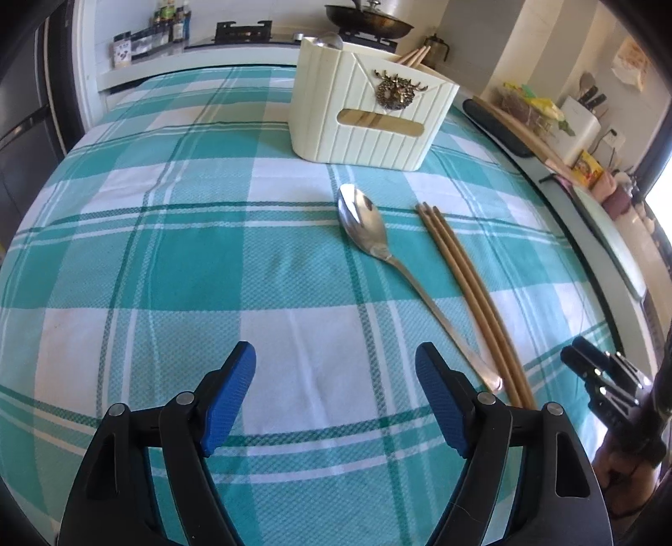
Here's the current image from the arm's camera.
Which of the two, the cream utensil holder seen at (370, 118) or pixel (150, 203), is further from the camera? It would be the cream utensil holder seen at (370, 118).
Which of the two, pixel (435, 202) or the spoon seen at (363, 225), is further from the camera? It would be pixel (435, 202).
Which of the two, pixel (241, 388) or pixel (134, 177), is further from the camera? It would be pixel (134, 177).
Which of the two, pixel (437, 316) or pixel (200, 441), is further from the camera? It would be pixel (437, 316).
